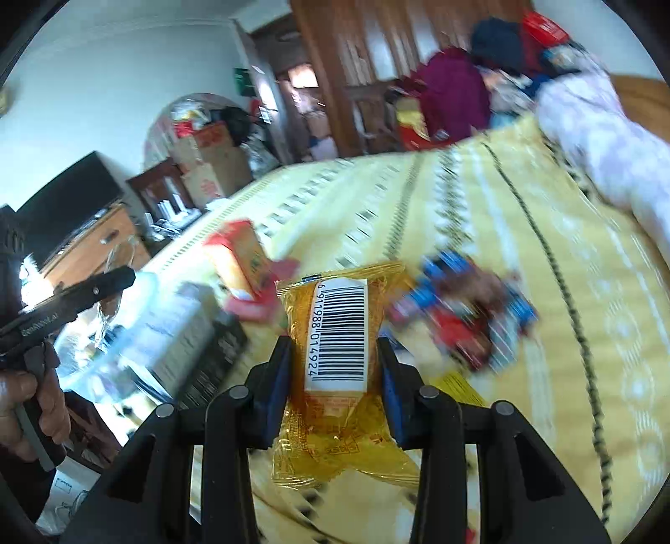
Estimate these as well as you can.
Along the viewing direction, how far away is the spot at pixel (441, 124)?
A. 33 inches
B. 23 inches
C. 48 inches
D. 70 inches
C

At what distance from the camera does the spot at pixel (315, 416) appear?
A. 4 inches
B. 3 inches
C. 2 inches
A

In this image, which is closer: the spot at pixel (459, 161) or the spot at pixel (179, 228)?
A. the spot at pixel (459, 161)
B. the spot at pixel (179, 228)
A

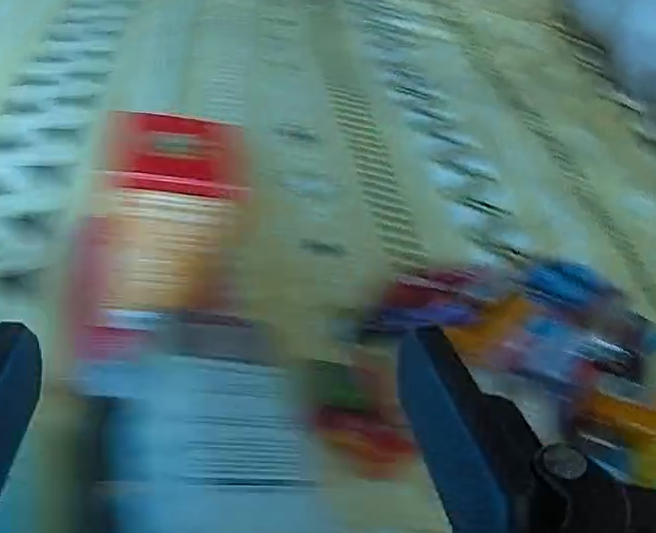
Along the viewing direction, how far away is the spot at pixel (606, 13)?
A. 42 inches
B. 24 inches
A

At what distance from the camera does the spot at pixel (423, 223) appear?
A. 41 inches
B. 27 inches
B

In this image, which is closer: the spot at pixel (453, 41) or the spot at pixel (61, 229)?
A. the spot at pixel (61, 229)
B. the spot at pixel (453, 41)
A

